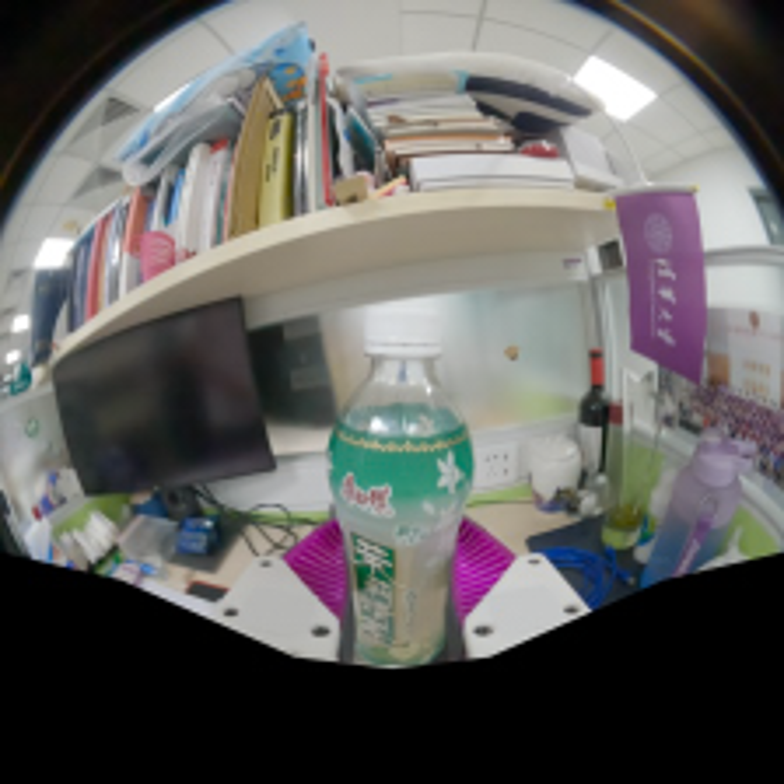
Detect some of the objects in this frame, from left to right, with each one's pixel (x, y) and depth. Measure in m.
1. book: [190, 211]; 0.293 m
2. book: [274, 201]; 0.314 m
3. book: [439, 169]; 0.243 m
4. white power socket: [495, 463]; 0.541 m
5. white jar: [554, 460]; 0.438 m
6. blue cable: [589, 565]; 0.316 m
7. dark wine bottle: [593, 418]; 0.460 m

